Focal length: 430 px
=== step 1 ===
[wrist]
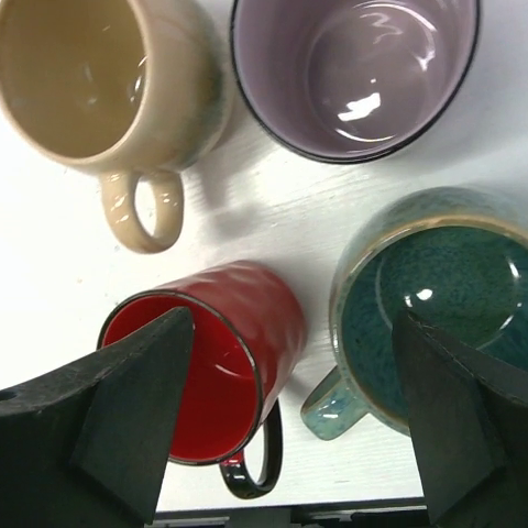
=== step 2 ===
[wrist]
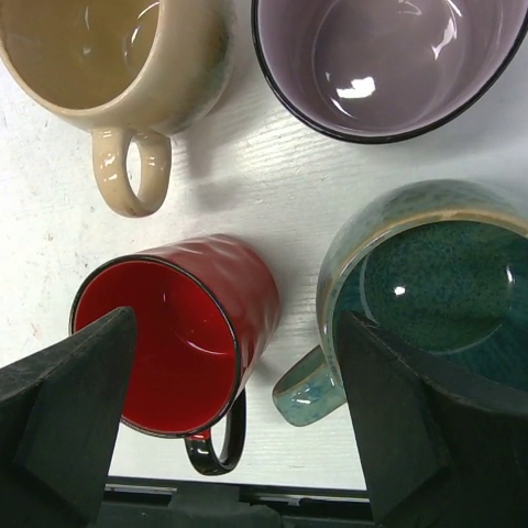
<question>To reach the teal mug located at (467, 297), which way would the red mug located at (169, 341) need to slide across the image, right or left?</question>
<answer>right</answer>
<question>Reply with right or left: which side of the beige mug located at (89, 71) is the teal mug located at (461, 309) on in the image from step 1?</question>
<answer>right</answer>
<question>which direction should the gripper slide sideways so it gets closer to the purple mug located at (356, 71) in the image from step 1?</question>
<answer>right</answer>
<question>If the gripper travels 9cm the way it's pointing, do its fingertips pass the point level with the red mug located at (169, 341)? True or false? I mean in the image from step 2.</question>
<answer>true</answer>
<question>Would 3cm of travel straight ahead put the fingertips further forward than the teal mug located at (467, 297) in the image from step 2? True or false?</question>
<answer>false</answer>
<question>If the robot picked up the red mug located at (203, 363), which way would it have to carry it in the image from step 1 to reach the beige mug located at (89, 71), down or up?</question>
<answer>up</answer>
